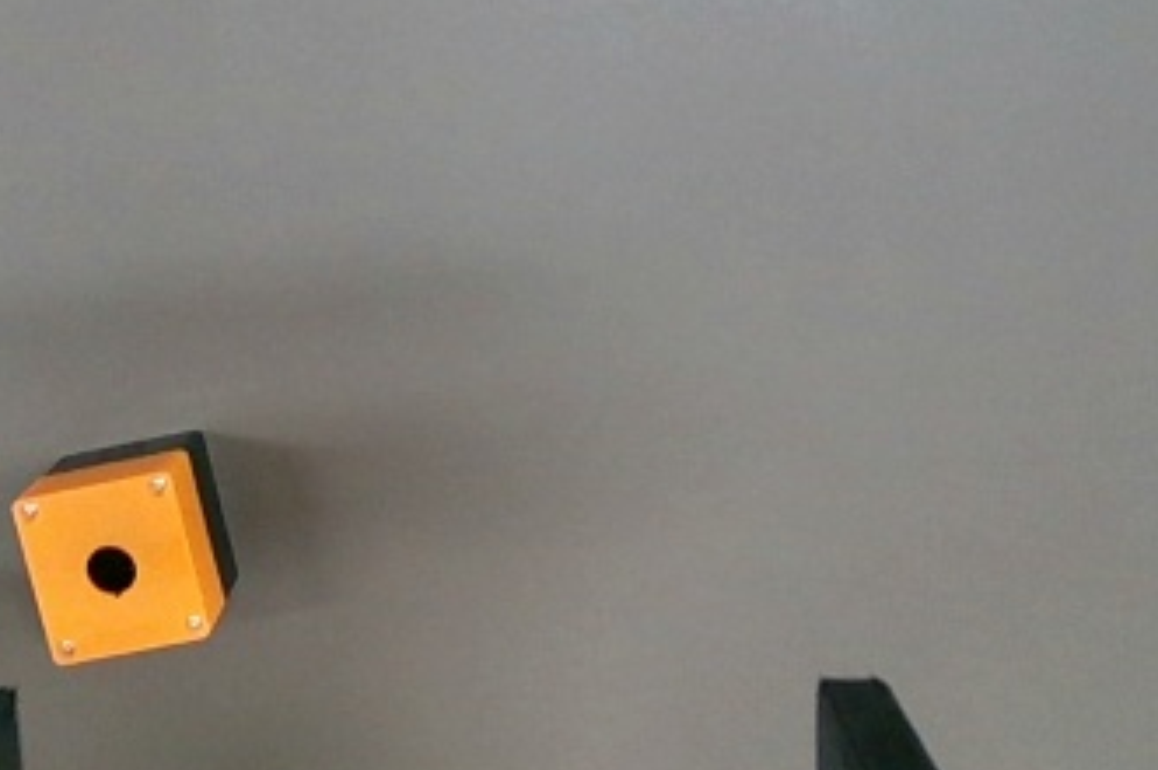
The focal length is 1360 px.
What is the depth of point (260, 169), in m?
0.625
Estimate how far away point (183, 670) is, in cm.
66.0
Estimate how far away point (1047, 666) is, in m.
0.658
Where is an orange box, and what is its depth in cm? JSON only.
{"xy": [124, 533], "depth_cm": 58.4}
